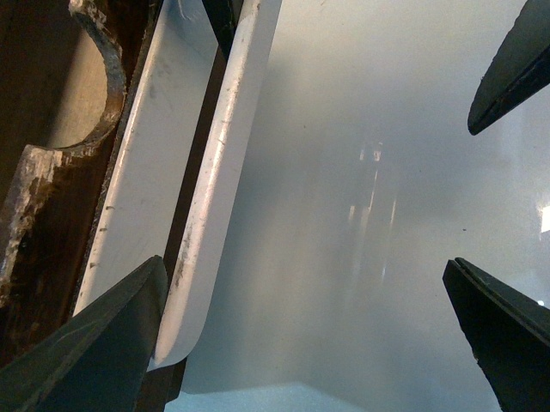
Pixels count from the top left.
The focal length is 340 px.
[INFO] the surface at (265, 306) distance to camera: 0.267 m
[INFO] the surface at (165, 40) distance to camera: 0.111 m
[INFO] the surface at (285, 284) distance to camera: 0.265 m
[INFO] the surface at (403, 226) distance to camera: 0.237 m
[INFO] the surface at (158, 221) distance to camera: 0.116 m
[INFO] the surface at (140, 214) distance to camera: 0.109 m
